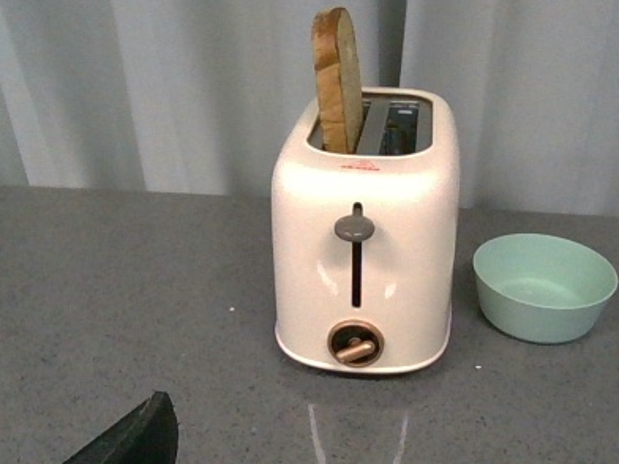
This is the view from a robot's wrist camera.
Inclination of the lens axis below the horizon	26 deg
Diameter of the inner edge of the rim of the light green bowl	11.7 cm
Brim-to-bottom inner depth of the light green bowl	4.2 cm
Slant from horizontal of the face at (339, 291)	90 deg
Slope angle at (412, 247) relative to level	90 deg
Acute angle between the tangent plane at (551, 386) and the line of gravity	90 deg
